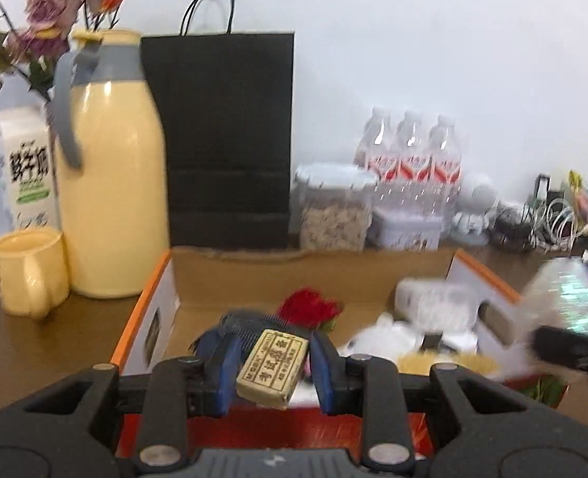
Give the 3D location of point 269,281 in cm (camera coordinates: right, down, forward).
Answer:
(-2.5, 4.5, 41.3)

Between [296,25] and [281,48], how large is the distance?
14.0 centimetres

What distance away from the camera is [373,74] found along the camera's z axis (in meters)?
0.627

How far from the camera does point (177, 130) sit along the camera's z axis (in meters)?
0.521

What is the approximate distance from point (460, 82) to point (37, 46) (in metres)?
0.692

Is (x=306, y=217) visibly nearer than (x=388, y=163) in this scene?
Yes

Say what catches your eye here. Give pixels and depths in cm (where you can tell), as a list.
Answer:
- tall cream-yellow thermos jug (111, 188): 39.0 cm
- small tan eraser-like block (271, 369)
- milk carton (27, 168): 43.7 cm
- yellow mug (30, 274): 33.1 cm

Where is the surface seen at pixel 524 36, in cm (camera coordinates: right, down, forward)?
(48.0, -41.8, 62.6)

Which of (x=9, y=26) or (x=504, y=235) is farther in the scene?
(x=504, y=235)

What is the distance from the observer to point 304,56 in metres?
0.605

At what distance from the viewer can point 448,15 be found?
602mm

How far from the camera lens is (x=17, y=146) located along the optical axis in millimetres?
418

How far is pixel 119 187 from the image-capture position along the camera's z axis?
39.5 cm

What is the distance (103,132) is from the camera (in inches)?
14.60

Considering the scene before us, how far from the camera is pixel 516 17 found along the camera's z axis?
0.610 metres

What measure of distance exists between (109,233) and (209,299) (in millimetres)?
135

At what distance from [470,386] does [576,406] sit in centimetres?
29.8

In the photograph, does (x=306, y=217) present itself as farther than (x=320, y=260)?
Yes
